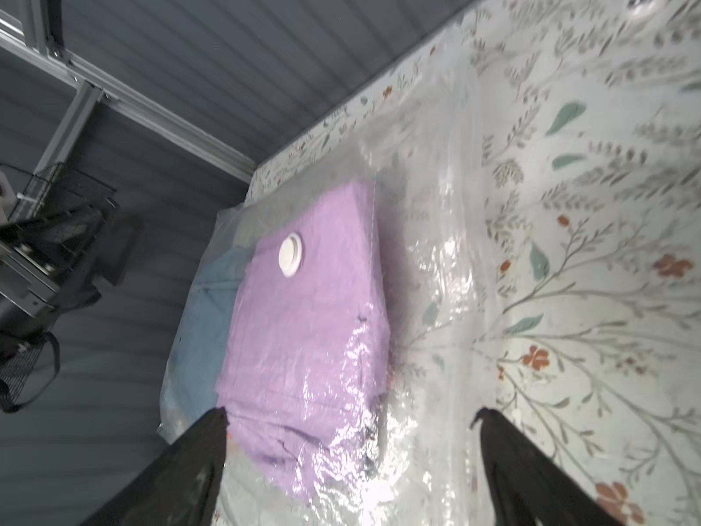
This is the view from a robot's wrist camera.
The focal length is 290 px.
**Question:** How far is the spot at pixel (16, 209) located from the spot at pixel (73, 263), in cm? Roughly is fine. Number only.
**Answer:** 51

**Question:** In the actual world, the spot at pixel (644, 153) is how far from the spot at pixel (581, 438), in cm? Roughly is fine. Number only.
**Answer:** 18

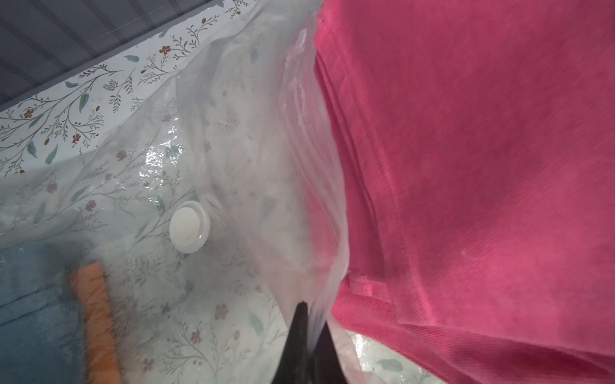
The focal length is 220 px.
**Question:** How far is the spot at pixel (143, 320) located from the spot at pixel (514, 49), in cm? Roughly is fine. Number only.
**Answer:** 37

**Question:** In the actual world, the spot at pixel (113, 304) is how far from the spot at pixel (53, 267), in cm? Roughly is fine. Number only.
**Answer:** 7

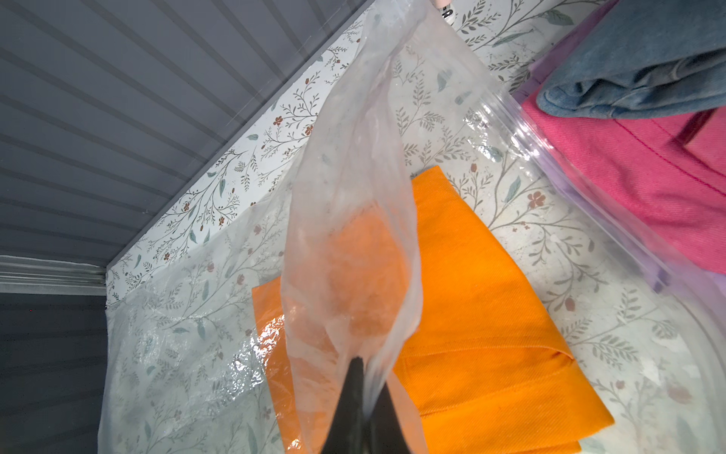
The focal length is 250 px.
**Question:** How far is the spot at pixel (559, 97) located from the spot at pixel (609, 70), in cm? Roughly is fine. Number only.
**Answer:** 3

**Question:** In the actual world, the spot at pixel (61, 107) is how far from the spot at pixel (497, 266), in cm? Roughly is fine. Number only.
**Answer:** 59

